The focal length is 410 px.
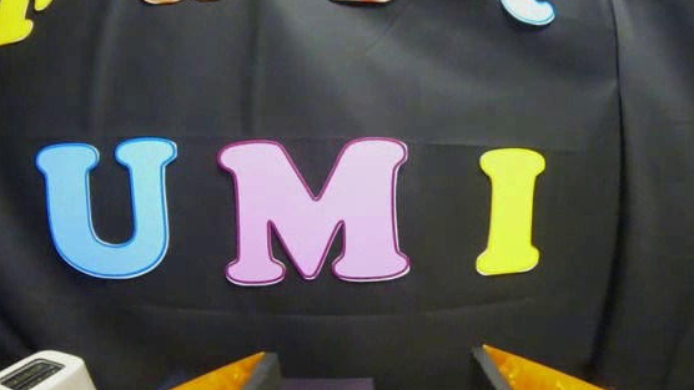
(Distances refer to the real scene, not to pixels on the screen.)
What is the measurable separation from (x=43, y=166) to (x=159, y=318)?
0.452 metres

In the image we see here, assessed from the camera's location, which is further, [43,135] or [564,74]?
[564,74]

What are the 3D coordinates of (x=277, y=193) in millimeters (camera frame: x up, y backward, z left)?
(2, -770, 132)

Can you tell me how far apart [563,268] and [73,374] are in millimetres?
1047

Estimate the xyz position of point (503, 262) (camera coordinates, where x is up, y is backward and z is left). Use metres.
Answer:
(-0.168, -0.819, -0.332)

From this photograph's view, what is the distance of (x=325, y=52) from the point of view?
2.525 feet

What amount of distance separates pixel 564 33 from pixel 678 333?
87.9cm

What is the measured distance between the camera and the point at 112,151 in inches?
28.81

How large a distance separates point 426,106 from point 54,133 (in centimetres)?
80.4

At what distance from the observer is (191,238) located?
0.755 meters

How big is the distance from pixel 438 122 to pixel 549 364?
28.60 inches

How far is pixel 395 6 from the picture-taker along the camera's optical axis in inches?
30.80

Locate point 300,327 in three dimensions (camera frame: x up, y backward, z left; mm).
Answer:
(-304, -779, 97)

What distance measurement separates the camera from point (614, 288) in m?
0.844

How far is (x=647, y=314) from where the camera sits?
74.7 cm

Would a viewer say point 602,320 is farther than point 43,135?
Yes

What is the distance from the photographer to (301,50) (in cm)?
76.3

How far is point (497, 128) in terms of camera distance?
0.809 metres

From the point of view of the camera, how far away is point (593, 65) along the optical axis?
83.2cm

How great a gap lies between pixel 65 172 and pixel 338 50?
0.647 m
